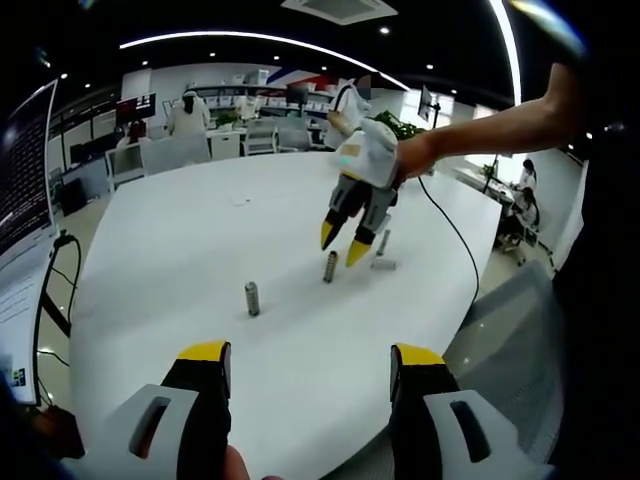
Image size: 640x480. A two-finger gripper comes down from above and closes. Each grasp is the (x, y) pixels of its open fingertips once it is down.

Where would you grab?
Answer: [[322, 261], [340, 275]]

